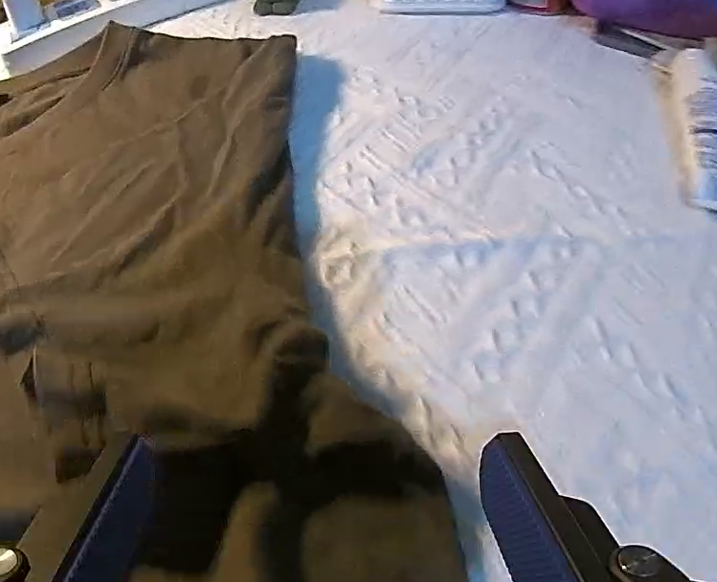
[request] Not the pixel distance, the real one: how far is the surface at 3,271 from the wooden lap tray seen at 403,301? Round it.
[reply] can't see any wooden lap tray
[request] Point to a white bedspread, then give the depth in millimetres.
[reply] 560,260, 239 mm
